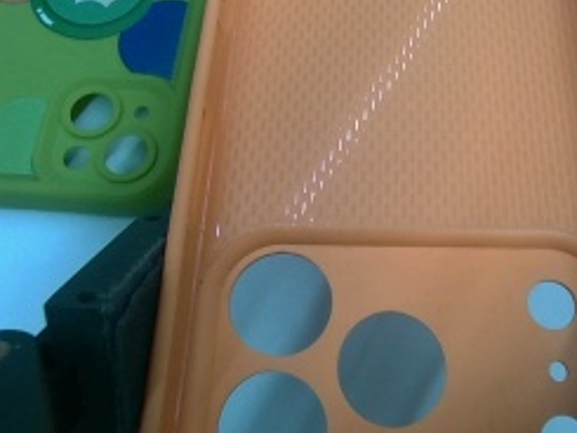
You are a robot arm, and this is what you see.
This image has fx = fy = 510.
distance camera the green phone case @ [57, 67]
164mm.
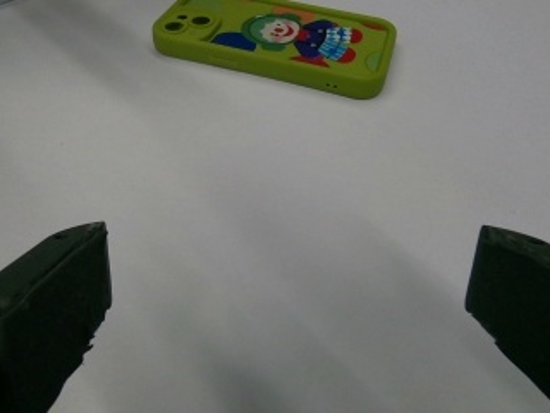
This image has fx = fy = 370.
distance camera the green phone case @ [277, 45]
232mm.
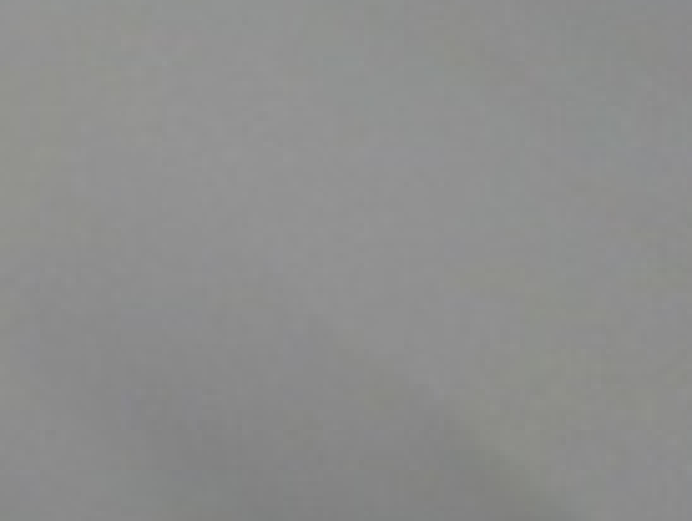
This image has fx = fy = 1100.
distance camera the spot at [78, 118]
233mm.
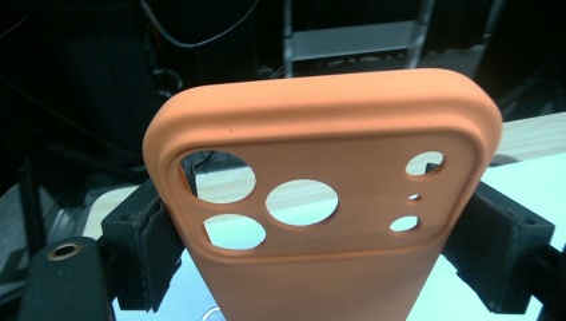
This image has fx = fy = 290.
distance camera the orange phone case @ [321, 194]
342mm.
